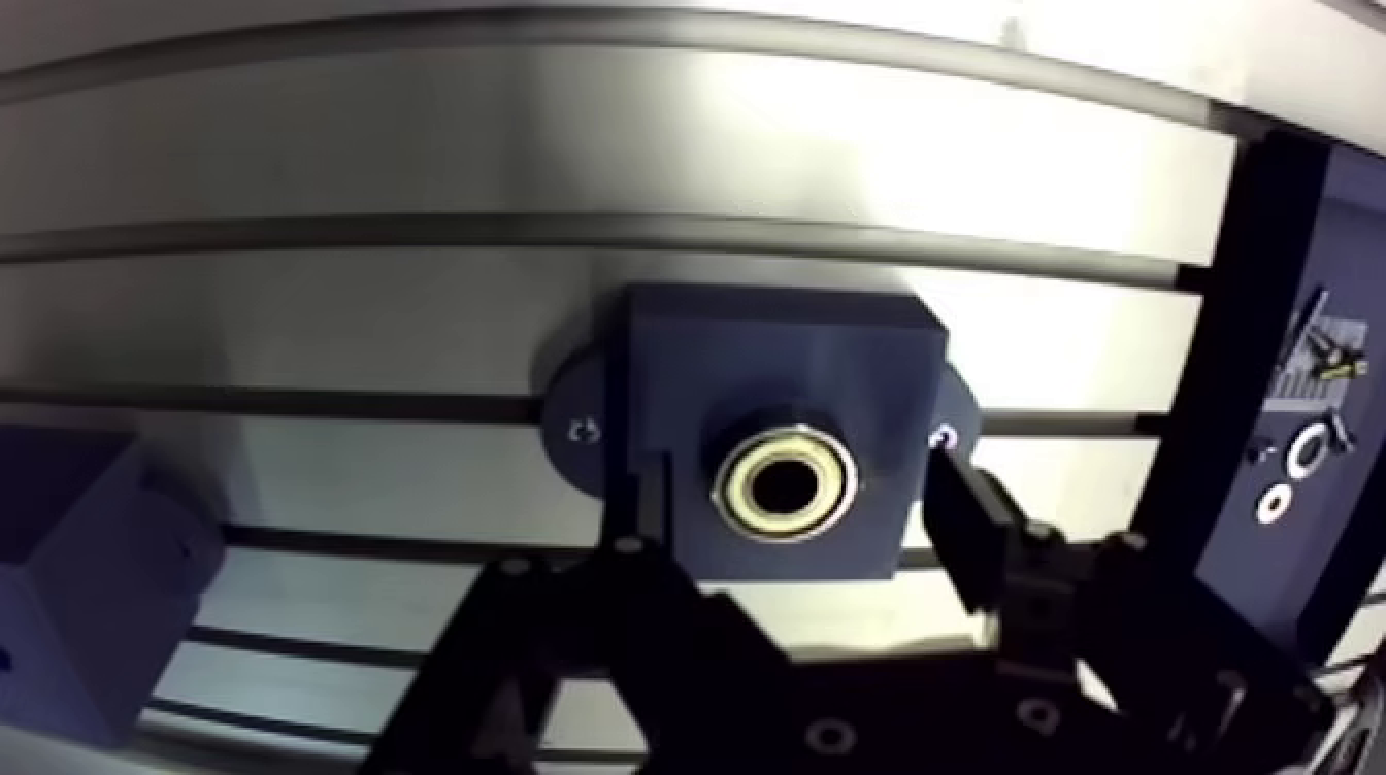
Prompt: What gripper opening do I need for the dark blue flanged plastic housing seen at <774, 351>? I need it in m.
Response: 0.097 meters

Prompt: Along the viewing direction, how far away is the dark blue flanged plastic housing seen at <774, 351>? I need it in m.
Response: 0.178 meters

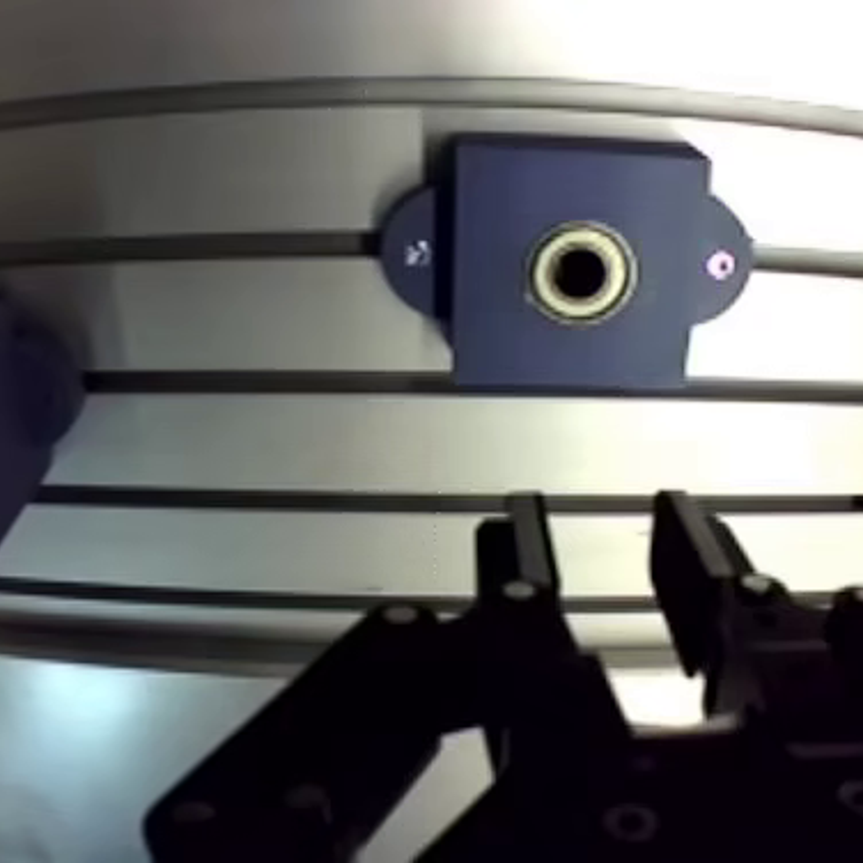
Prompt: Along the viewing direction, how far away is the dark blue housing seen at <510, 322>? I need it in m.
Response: 0.263 meters

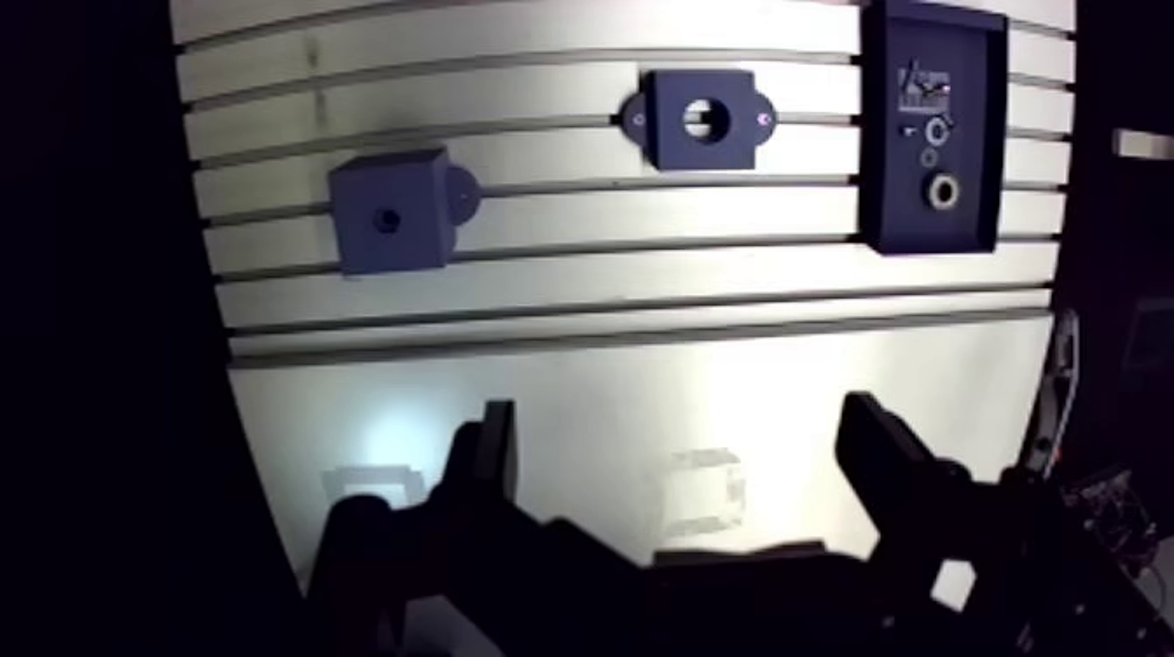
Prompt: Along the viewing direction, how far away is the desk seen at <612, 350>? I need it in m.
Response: 0.544 meters

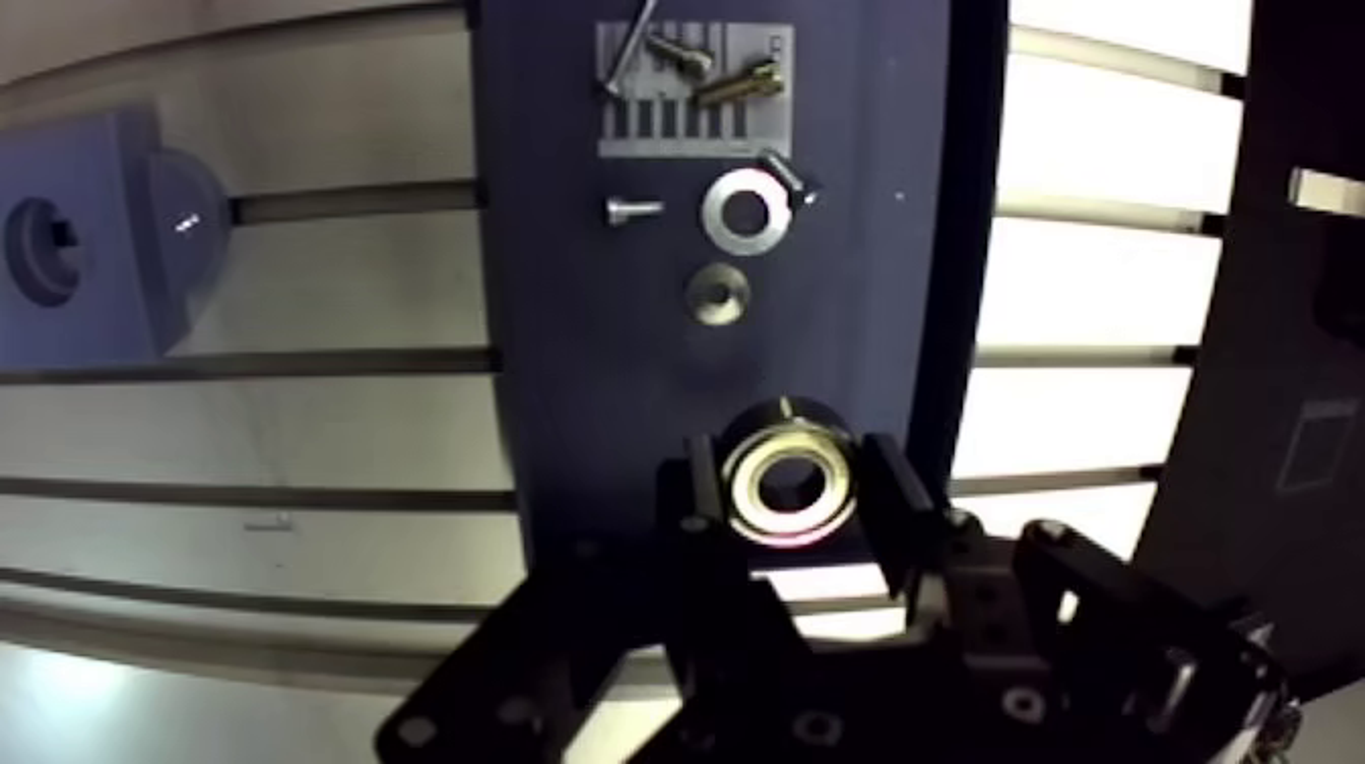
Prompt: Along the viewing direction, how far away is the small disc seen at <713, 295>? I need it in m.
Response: 0.213 meters

